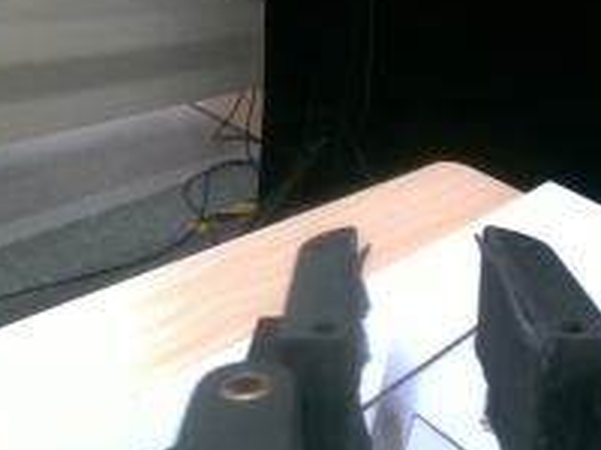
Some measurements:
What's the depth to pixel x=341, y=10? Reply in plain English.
The depth of pixel x=341, y=10 is 1329 millimeters.
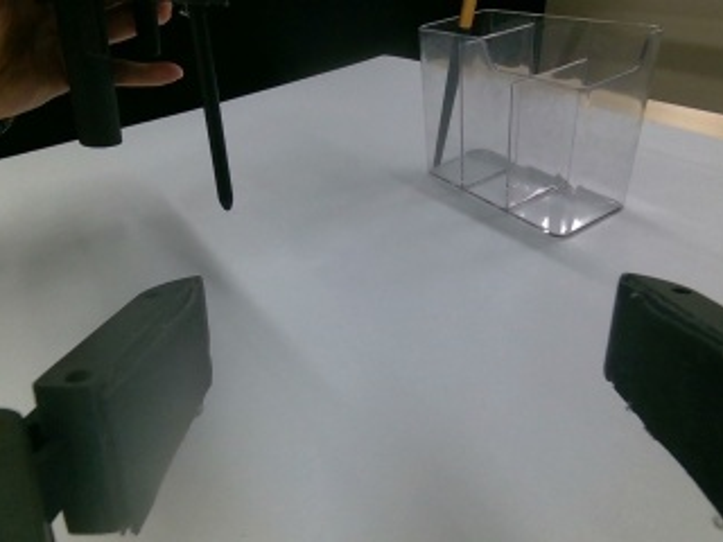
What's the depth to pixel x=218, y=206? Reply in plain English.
The depth of pixel x=218, y=206 is 364 millimeters.
